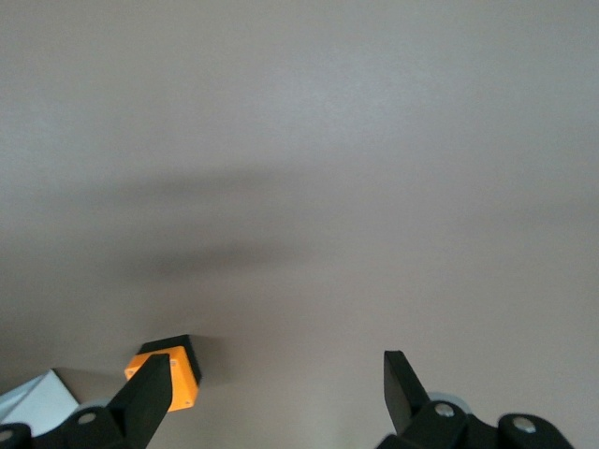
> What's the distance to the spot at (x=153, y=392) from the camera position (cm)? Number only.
13.1
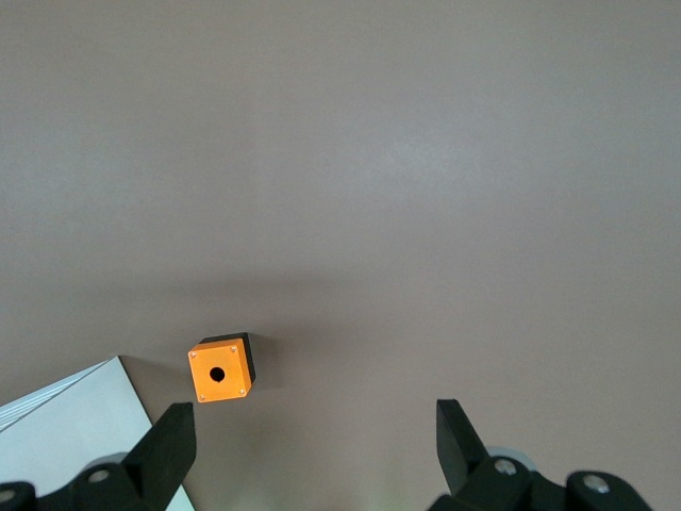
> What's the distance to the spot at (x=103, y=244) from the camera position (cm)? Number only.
62.7
